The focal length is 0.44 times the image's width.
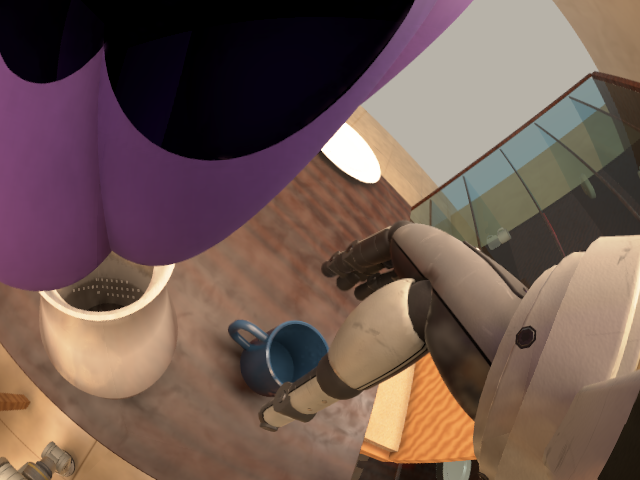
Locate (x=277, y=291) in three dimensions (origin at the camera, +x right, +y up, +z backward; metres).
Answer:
(-0.063, -0.077, -0.416)

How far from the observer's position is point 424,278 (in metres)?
0.080

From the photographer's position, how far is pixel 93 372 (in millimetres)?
110

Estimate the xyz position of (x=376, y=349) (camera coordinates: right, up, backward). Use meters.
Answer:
(0.016, -0.031, -0.074)

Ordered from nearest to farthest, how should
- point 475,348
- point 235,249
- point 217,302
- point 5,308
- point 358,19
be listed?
point 358,19
point 475,348
point 5,308
point 217,302
point 235,249

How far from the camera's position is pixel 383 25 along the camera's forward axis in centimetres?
2.4

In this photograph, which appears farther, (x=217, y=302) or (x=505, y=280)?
(x=217, y=302)

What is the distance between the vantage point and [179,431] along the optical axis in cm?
23.3

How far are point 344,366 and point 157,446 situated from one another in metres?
0.283

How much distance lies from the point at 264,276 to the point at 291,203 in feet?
0.572

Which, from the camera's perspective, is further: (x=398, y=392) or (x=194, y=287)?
(x=398, y=392)

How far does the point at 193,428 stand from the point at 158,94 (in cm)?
34.0

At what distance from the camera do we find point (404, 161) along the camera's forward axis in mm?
3582

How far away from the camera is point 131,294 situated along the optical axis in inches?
9.90

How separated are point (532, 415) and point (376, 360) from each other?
2.04 inches

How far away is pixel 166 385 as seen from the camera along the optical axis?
253 mm

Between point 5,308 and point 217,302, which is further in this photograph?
point 217,302

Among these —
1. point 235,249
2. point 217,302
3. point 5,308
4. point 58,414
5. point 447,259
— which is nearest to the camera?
point 447,259

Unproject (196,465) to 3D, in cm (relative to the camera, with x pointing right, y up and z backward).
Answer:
(-13.5, -24.6, -22.0)

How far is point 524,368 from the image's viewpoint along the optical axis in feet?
0.108

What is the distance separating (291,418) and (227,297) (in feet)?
0.922

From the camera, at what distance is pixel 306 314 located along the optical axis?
0.427 metres

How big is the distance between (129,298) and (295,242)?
0.959ft
